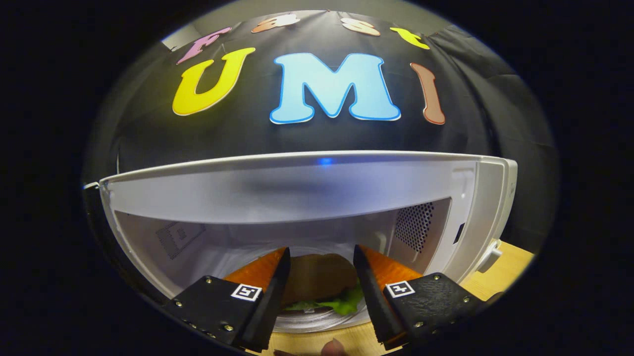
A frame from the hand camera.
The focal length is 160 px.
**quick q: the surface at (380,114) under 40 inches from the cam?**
Yes.

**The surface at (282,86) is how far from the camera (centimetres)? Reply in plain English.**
The surface at (282,86) lies at roughly 34.6 centimetres from the camera.

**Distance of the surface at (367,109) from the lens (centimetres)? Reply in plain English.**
The camera is separated from the surface at (367,109) by 37.4 centimetres.

